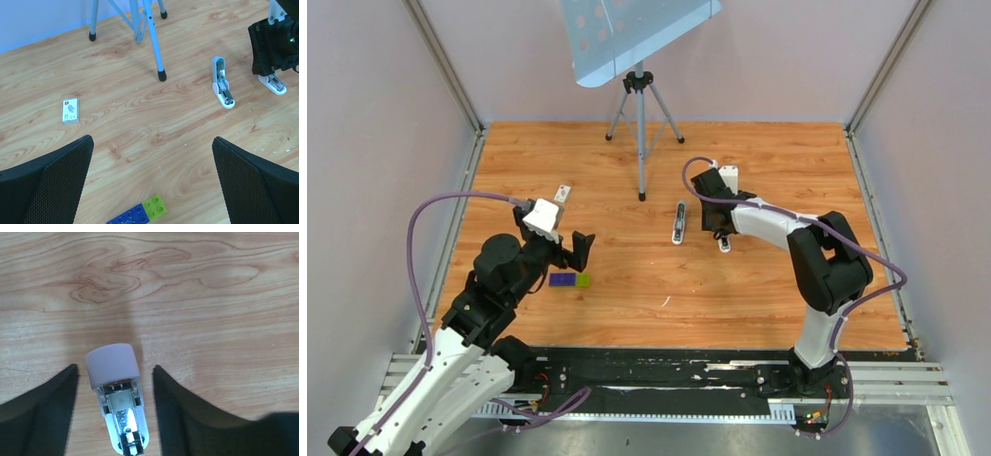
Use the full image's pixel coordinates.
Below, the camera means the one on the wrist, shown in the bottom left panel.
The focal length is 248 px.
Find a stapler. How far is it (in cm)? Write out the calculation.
Pixel: (116, 401)
Edge pixels: (100, 405), (142, 396)
Size in pixels = sqrt((142 - 100)^2 + (405 - 396)^2) = 43 px
Actual size ≈ 2.7 cm
Depth = focal length * actual size / size in pixels = 248 * 2.7 / 43 = 15.6 cm
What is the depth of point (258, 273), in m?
0.172
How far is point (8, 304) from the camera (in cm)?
15.5
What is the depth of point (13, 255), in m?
0.150
